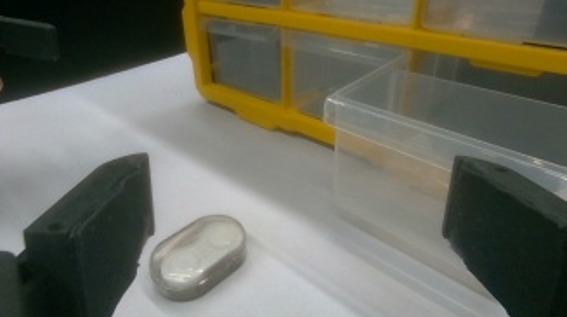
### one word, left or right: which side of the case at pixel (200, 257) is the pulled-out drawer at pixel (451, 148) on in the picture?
right

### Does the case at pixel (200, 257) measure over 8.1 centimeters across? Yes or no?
No

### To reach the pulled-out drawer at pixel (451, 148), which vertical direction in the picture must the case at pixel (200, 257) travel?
up

